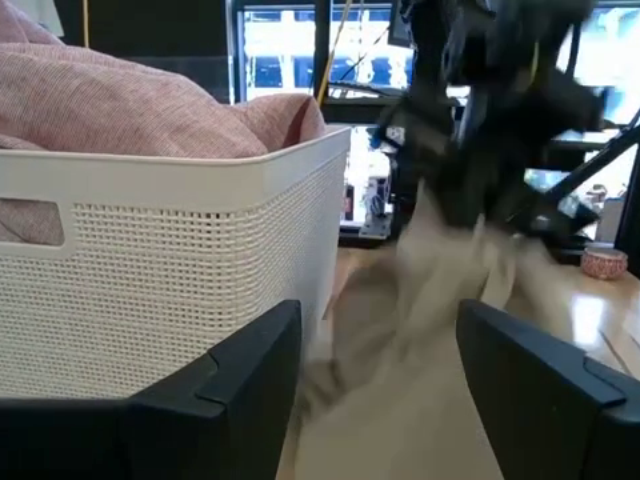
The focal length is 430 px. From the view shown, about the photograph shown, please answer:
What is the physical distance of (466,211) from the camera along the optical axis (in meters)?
0.303

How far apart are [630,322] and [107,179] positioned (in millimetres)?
571

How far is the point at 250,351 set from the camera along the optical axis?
0.250ft

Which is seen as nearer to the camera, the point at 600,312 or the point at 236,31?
the point at 600,312

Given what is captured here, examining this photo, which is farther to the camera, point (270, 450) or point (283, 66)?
point (283, 66)

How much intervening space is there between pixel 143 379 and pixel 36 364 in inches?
2.70

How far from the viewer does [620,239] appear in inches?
26.07

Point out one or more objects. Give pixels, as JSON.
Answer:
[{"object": "raised garment", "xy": [435, 279]}]

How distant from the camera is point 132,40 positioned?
3.099 meters

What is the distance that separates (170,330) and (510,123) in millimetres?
267

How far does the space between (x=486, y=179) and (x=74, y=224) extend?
25.8cm

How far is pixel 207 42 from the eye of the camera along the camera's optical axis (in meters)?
3.057

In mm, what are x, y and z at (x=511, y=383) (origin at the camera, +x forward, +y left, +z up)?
(76, -34, -26)

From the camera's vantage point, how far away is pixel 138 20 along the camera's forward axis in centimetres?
306.0

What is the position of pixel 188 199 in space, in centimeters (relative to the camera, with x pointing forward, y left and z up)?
(20.0, 6.0, 1.9)

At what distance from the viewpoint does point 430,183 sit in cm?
32.3

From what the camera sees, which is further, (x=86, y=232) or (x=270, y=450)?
(x=86, y=232)

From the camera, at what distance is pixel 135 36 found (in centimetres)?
308.9
